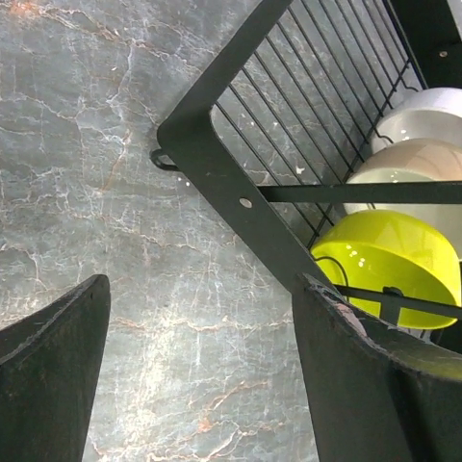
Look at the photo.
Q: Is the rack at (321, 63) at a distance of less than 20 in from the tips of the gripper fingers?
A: yes
